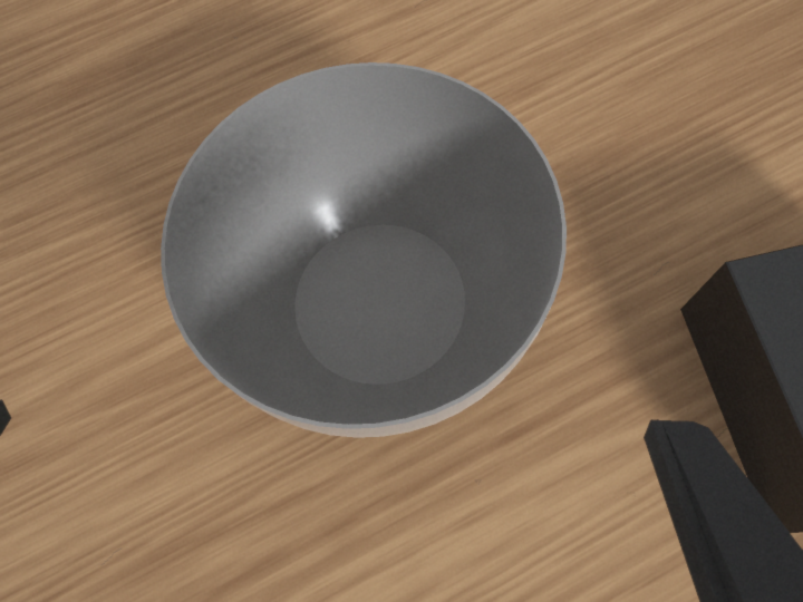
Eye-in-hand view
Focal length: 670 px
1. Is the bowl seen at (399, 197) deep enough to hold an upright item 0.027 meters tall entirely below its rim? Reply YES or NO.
YES
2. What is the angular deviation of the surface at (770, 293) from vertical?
90°
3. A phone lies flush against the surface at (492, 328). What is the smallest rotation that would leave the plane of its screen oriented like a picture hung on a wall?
38°
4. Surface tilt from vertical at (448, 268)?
89°
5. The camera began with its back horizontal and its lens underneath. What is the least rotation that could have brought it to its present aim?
21°
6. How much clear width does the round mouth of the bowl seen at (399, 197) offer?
0.106 meters
